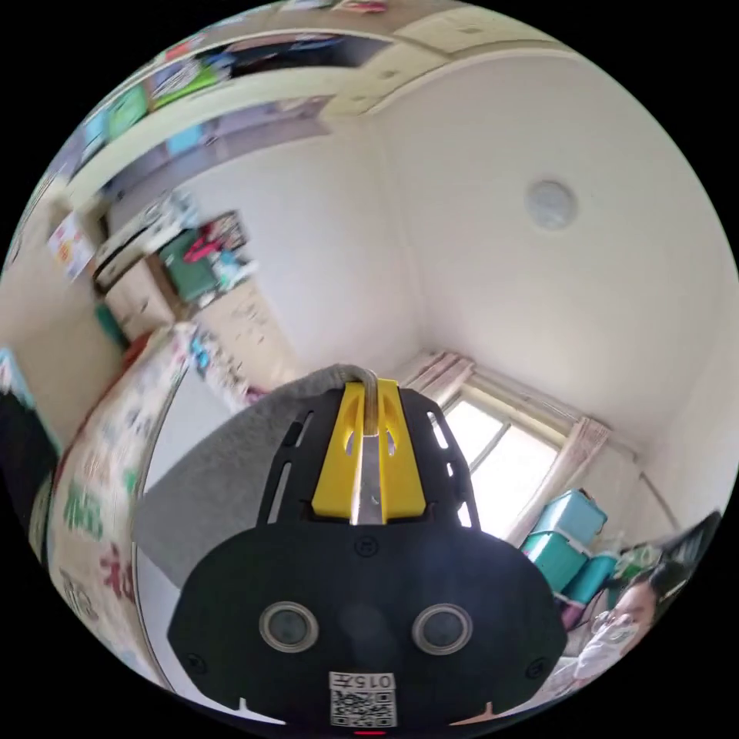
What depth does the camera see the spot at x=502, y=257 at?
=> 1611 millimetres
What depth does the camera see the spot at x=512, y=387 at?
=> 2400 millimetres
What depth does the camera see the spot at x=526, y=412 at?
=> 2135 millimetres
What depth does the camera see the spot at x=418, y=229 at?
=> 2123 millimetres
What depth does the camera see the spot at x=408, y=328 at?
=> 3060 millimetres
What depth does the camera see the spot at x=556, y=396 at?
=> 1963 millimetres
